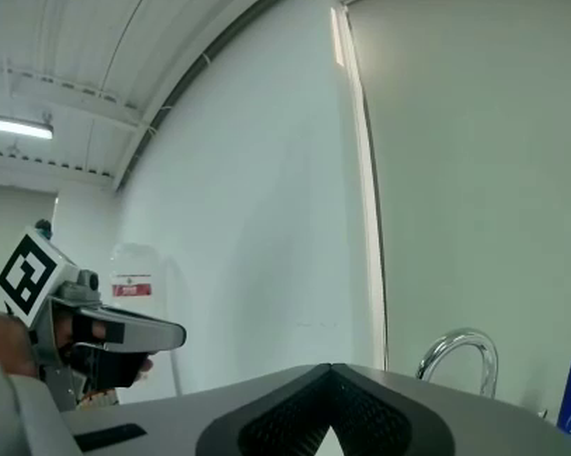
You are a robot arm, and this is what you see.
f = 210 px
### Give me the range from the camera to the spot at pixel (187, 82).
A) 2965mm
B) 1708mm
B)

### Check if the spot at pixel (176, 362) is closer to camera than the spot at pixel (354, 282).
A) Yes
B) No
B)

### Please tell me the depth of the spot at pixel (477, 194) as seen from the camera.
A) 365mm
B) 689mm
A)

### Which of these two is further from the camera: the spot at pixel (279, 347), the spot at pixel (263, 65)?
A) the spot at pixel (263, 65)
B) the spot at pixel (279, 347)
A)

